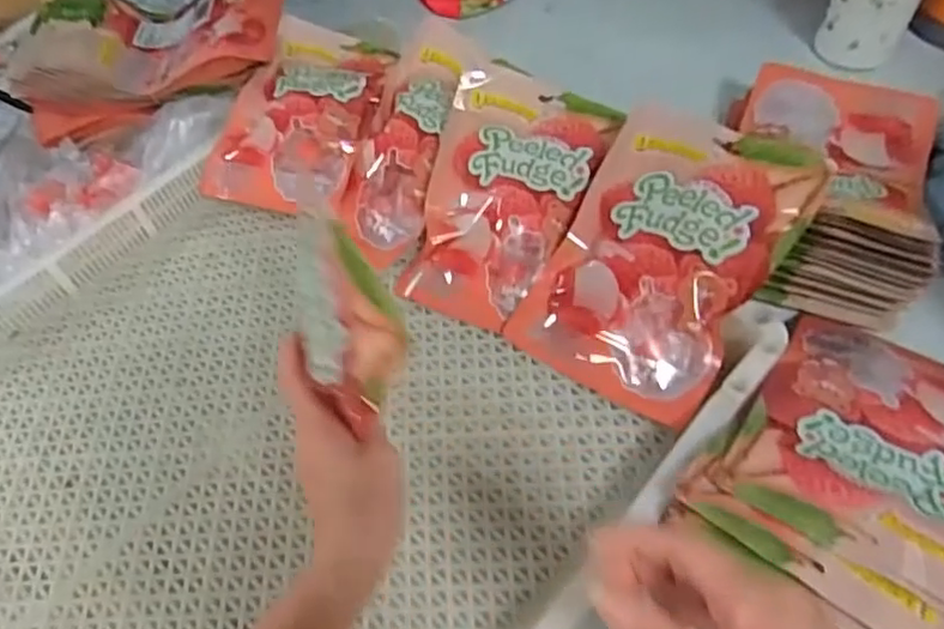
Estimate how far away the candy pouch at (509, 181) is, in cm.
57.9
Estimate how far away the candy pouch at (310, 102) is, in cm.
67.0
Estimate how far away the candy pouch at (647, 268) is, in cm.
51.2
